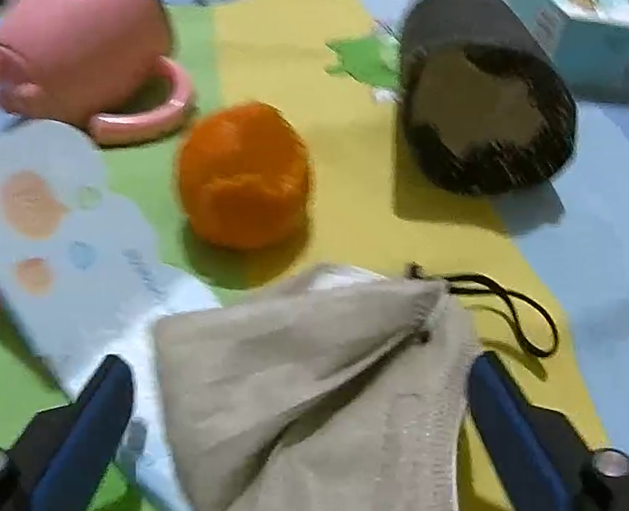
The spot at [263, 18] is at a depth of 0.281m.
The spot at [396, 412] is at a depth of 0.112m.
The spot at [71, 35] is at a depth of 0.178m.
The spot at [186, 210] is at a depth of 0.157m.
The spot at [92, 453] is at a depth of 0.085m.
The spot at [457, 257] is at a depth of 0.169m.
